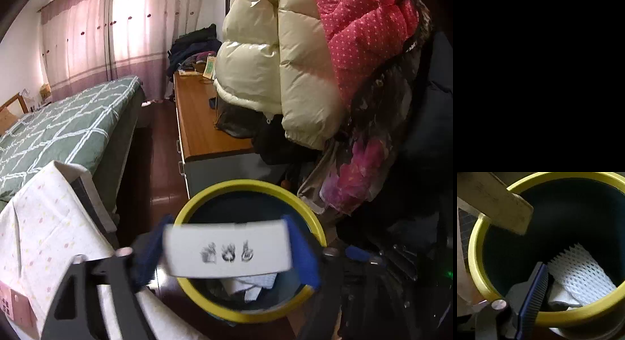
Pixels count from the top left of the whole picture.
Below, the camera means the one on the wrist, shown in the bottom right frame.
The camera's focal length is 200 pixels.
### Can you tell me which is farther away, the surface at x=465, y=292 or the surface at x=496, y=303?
The surface at x=465, y=292

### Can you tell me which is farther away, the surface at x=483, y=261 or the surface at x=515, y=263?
The surface at x=515, y=263

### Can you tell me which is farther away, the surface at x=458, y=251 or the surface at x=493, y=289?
The surface at x=458, y=251

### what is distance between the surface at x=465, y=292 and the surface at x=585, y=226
225 mm

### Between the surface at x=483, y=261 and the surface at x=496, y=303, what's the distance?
168 mm

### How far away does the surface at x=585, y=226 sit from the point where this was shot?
335 mm

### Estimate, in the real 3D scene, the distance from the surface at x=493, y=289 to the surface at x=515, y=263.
129 mm

